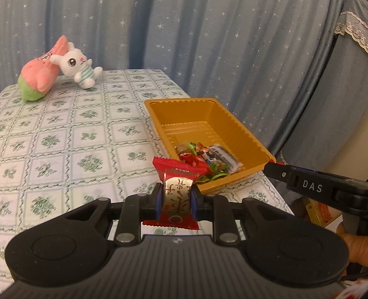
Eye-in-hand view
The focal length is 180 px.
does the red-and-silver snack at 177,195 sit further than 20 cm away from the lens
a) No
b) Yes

a)

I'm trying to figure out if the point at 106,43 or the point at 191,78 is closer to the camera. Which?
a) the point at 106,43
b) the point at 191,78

a)

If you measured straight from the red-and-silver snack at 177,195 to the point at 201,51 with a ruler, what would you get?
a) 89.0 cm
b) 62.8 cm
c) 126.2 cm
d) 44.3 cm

a)

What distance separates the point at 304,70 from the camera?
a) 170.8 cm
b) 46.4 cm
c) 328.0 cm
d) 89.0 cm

d)

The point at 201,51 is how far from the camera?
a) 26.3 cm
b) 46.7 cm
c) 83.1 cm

c)

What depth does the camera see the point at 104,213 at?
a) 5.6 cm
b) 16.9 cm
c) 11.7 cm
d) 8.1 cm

d)

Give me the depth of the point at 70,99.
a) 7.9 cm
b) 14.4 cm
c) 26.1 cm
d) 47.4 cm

d)

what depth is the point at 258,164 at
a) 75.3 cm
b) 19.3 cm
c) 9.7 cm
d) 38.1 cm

d)

